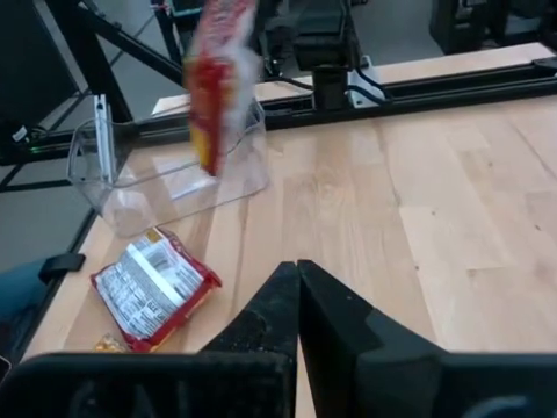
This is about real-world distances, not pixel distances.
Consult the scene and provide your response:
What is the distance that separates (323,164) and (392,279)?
210 mm

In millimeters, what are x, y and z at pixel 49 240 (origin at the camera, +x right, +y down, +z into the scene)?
(-1107, 154, 1741)

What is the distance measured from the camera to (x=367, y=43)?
2.724m

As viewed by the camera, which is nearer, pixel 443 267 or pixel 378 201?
pixel 443 267

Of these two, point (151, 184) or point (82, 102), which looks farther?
point (82, 102)

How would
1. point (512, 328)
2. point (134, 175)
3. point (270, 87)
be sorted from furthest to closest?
point (270, 87)
point (134, 175)
point (512, 328)

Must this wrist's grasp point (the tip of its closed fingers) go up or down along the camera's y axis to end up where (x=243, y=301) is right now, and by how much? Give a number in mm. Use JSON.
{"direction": "down", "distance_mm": 77}

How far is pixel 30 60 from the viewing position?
107.78 inches

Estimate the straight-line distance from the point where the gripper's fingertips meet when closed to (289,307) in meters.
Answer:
0.035

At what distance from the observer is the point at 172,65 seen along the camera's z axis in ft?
1.854

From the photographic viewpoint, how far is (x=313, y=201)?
48.3 cm

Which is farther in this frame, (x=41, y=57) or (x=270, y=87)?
(x=41, y=57)

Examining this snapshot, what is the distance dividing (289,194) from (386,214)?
0.127 meters

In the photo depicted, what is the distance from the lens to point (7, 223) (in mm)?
1890

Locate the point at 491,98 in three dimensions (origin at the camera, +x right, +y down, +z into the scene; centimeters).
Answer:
(31.7, -16.6, 57.6)

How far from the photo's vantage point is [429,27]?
2.691 m

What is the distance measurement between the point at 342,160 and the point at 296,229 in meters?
0.142

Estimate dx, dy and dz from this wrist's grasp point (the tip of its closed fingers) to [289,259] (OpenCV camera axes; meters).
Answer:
(0.007, 0.037, 0.312)

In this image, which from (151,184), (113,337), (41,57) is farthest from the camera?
(41,57)

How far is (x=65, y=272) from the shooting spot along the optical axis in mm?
457

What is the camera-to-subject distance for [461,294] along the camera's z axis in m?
0.361

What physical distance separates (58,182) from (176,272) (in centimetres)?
209.1

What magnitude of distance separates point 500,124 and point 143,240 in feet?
1.651

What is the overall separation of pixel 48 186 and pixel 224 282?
2.140 metres

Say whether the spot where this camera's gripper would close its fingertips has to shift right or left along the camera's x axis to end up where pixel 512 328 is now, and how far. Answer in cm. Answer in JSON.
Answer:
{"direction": "right", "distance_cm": 19.6}

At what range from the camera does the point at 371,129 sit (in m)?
0.580

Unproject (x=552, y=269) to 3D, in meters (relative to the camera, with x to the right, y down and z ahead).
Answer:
(0.258, 0.058, 0.366)
